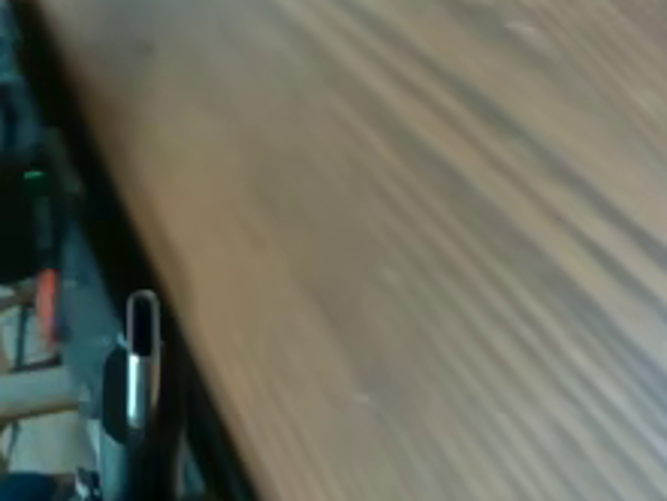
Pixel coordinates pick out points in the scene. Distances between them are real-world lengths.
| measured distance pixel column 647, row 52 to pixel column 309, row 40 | 121mm |
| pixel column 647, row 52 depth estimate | 203mm |
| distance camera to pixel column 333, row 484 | 317mm |
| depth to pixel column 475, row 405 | 257mm |
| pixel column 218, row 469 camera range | 382mm |
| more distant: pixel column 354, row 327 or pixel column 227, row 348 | Pixel column 227, row 348 |
